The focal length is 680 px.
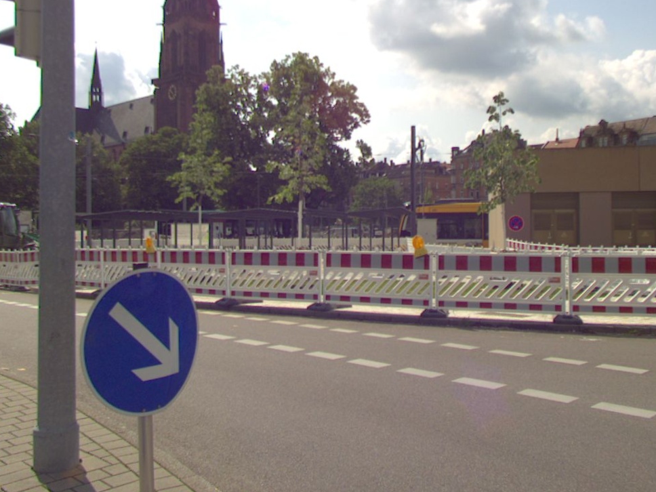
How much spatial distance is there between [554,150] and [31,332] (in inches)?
832

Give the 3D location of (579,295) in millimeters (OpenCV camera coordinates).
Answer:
(6334, 1206, 17087)

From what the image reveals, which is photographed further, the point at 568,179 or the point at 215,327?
the point at 568,179

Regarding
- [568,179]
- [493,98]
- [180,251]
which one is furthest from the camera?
[180,251]

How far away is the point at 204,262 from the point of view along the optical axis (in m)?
14.0

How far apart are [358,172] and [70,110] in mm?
73263

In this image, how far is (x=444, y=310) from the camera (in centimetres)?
1307

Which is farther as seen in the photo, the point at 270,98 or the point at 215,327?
the point at 270,98

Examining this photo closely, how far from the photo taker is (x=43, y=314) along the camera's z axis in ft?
42.4

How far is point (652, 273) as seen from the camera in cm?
1050

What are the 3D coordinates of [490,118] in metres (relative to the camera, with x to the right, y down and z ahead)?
(4.83, -3.69, 19.98)

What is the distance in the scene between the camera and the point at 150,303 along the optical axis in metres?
14.7

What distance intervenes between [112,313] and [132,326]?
2.35m

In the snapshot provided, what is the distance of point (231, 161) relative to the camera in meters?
23.6

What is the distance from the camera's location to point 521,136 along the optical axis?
19.7m

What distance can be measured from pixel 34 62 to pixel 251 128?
7532 cm

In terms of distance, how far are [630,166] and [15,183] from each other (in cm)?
7201

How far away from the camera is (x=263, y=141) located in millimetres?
78677

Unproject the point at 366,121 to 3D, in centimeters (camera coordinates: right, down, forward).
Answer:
(408, -1297, 7186)

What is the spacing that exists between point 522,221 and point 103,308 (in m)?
17.2

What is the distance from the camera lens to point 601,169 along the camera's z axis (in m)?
25.8

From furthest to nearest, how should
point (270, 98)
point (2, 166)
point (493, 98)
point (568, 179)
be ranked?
point (2, 166) > point (270, 98) > point (568, 179) > point (493, 98)

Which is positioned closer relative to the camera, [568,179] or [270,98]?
[568,179]
